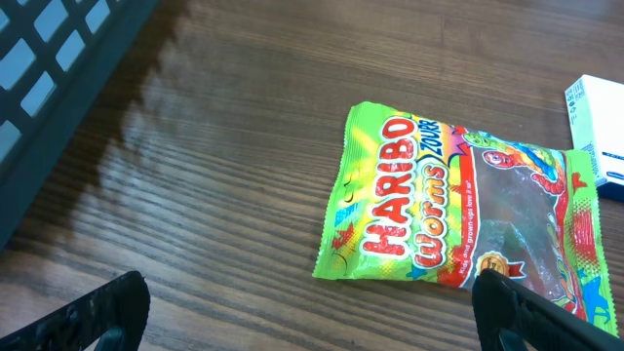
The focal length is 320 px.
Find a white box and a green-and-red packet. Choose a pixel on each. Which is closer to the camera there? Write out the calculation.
White box: pixel (595, 96), depth ≈ 25.8 cm
Green-and-red packet: pixel (458, 201), depth ≈ 18.4 cm
Comparison: 18.4 < 25.8
Closer: green-and-red packet
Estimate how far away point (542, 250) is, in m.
0.181
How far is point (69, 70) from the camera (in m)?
0.198
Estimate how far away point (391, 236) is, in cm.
18.0
